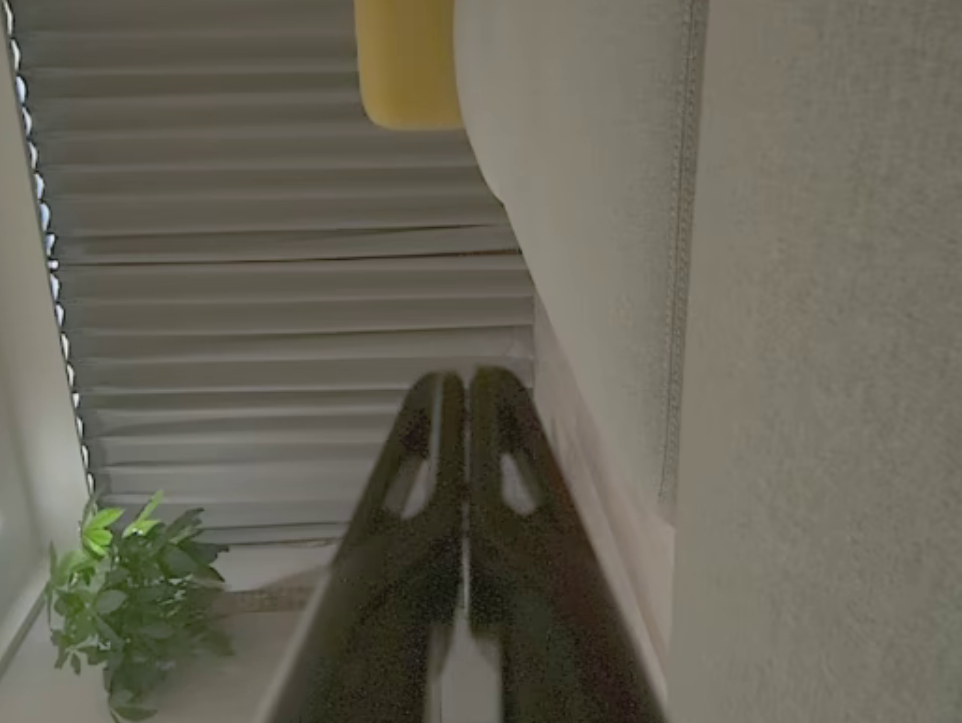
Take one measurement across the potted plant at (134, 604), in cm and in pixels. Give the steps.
True span ≈ 77.1 cm
Endpoints: (129, 509), (142, 719)
Span in the image = √((142 − 129)² + (719 − 509)²) = 210 px
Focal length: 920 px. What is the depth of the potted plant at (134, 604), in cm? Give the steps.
Distance = focal length × true span ÷ span in the image = 920 × 77.1 ÷ 210 = 337.8 cm
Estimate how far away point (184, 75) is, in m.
3.56
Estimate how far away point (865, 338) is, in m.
0.23
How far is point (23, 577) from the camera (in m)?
4.07
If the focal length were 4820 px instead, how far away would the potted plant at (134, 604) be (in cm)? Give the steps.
Distance = focal length × true span ÷ span in the image = 4820 × 77.1 ÷ 210 = 1769.6 cm
